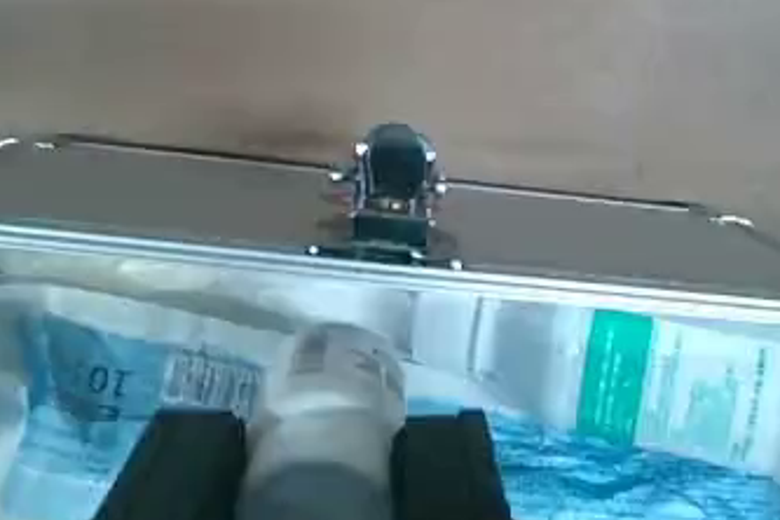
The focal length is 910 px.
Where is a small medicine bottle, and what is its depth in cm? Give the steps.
Pixel: (322, 420)
Endpoints: (249, 458), (389, 473)
Apparent size = sqrt((389 - 249)**2 + (473 - 458)**2) = 141 px
Actual size ~ 2.0 cm
Distance = focal length * actual size / apparent size = 910 * 2.0 / 141 = 12.9 cm
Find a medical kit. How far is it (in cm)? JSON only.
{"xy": [322, 247], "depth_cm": 19.8}
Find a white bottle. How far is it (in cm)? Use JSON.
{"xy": [675, 387], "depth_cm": 21.3}
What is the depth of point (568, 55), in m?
0.303
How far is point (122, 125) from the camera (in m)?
0.306
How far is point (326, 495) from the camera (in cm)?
12.7
